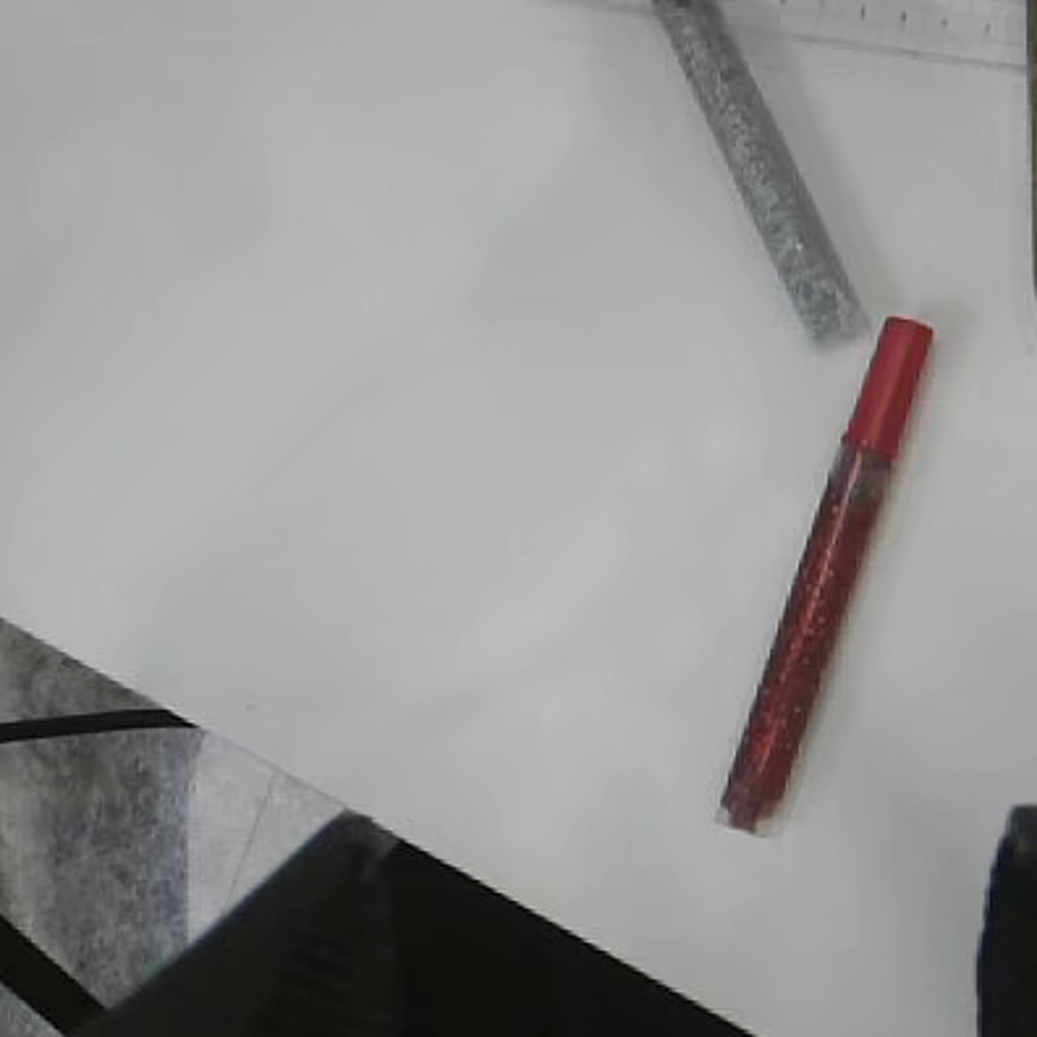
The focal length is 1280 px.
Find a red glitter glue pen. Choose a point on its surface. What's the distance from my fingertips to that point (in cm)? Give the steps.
Where the fingertips would meet: pixel (678, 848), depth ≈ 12.1 cm
Red glitter glue pen: pixel (857, 485), depth ≈ 31.0 cm
Ahead = object depth - fingertip depth = 31.0 - 12.1 = 18.9 cm
Right of the fingertips ≈ 4.1 cm
Down from the fingertips ≈ -4.8 cm
Distance = √(ahead² + right² + down²) = √(18.9² + 4.1² + (-4.8)²) = 19.9 cm
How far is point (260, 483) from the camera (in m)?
0.372
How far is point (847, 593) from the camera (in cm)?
31.4
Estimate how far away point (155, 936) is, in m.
1.233
